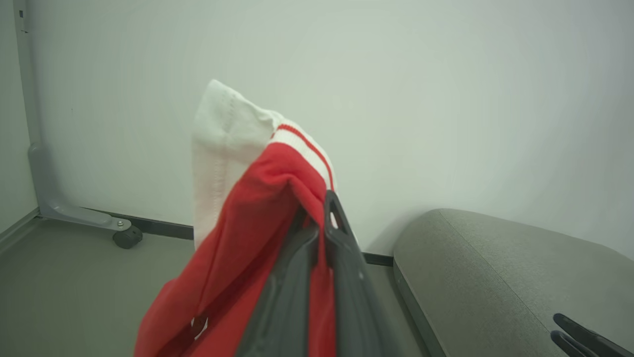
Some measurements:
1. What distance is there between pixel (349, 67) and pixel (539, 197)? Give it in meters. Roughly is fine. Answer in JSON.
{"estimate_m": 0.84}
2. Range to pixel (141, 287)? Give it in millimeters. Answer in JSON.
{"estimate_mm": 537}
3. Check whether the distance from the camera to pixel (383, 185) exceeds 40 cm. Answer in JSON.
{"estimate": true}
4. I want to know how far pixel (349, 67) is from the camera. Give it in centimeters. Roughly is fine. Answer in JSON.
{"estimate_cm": 54}
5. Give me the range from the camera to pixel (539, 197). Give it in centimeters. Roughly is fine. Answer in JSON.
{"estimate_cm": 83}
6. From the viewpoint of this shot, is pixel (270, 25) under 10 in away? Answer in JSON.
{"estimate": false}
